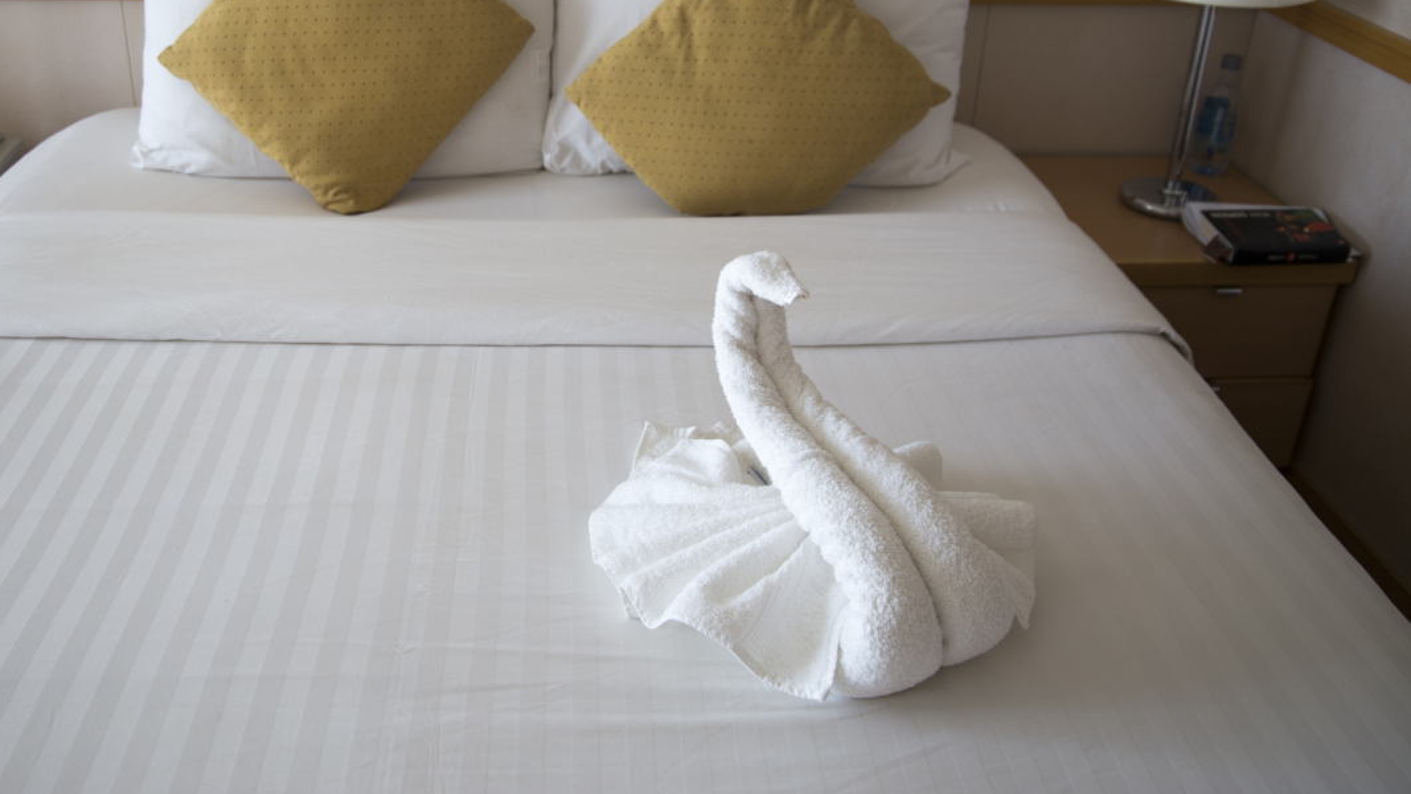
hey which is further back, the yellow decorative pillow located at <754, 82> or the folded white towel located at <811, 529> The yellow decorative pillow.
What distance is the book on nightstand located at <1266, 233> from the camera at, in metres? About 2.293m.
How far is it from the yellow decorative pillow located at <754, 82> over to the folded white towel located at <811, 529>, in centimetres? About 89.8cm.
